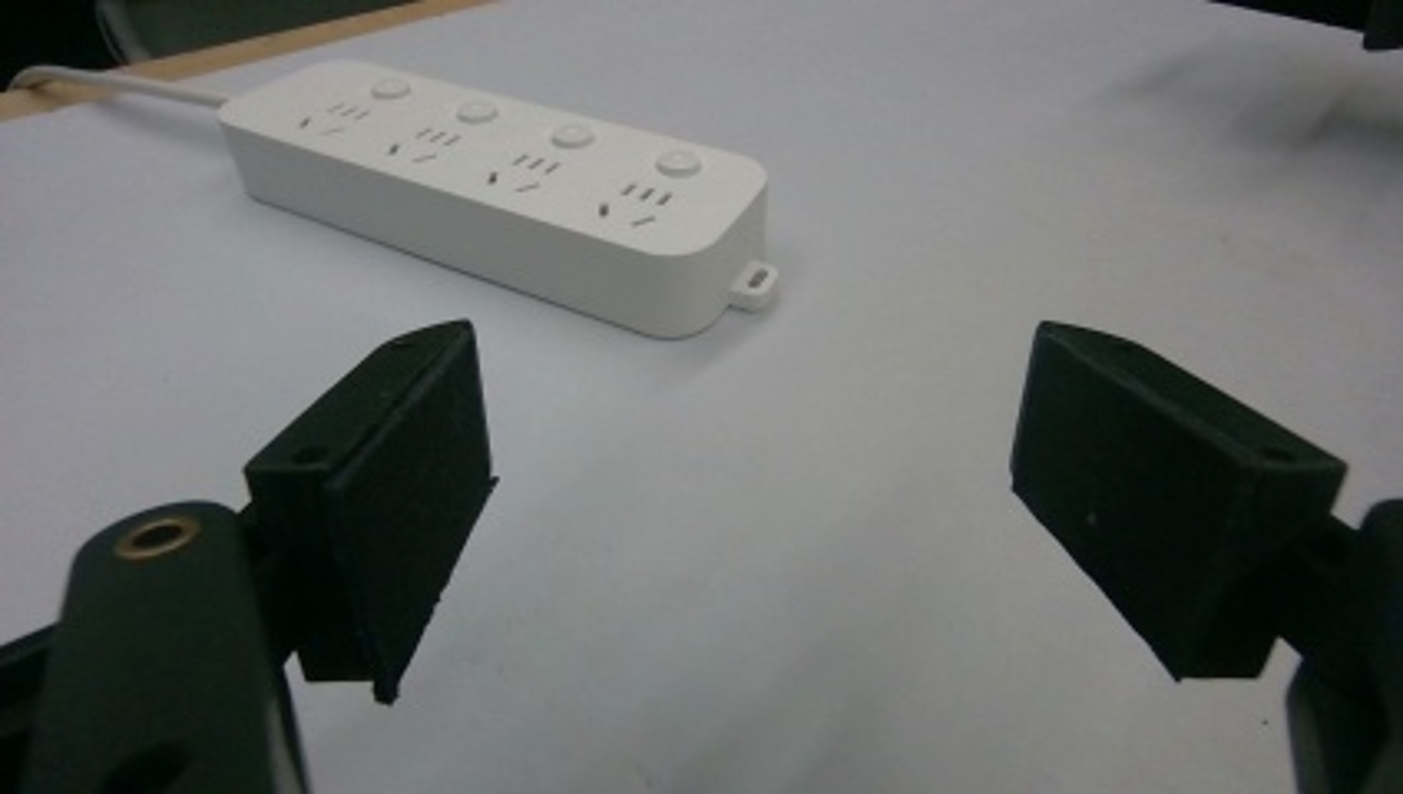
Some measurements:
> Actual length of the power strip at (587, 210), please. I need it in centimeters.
Looks like 19.9 centimeters.
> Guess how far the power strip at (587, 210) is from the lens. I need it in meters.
Looks like 0.223 meters.
